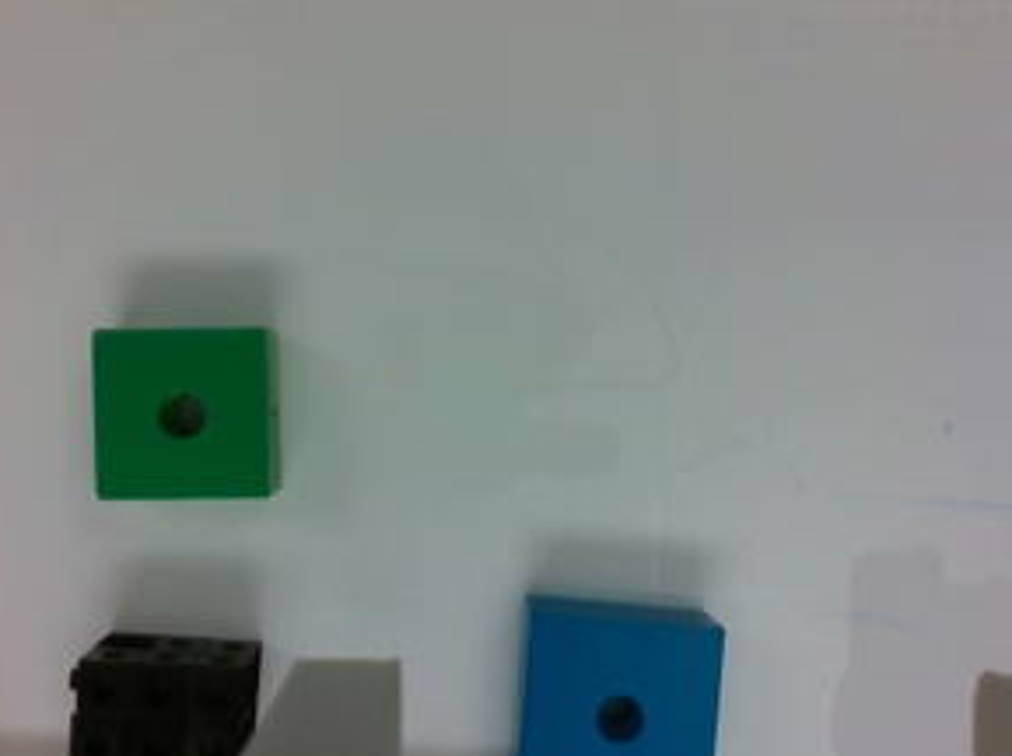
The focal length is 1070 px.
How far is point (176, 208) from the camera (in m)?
0.401
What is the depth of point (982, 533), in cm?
41.1
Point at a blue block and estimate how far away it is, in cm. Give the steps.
Pixel: (621, 698)
Edge pixels: (522, 702), (714, 716)
Size in pixels = √((714 − 522)² + (716 − 702)²) = 193 px
True size ≈ 6.8 cm
Depth = focal length × true size / size in pixels = 1070 × 6.8 / 193 = 37.7 cm
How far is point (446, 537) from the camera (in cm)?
40.8
